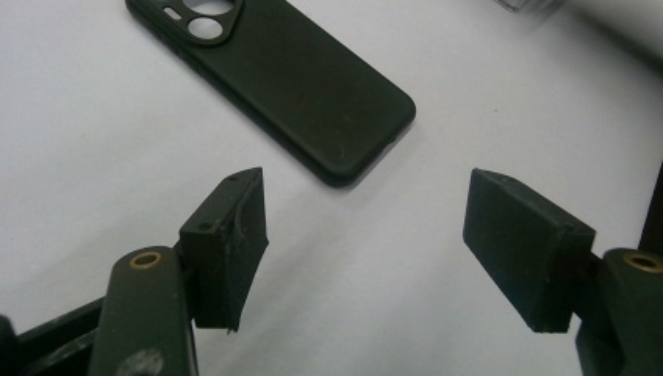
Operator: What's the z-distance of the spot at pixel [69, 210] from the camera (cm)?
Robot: ~13.6 centimeters
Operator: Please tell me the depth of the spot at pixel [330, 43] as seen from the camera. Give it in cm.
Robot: ~20.2 centimeters
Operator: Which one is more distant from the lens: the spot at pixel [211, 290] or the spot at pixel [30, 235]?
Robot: The spot at pixel [30, 235]
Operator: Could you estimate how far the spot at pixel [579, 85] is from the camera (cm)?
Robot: ~26.3 centimeters
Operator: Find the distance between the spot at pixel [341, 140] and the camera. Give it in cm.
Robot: ~17.2 centimeters
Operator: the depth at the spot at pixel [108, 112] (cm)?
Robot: ~15.9 centimeters
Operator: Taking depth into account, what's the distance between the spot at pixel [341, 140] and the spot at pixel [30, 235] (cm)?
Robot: ~13.5 centimeters
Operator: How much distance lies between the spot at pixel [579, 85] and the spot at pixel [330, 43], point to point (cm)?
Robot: ~20.3 centimeters
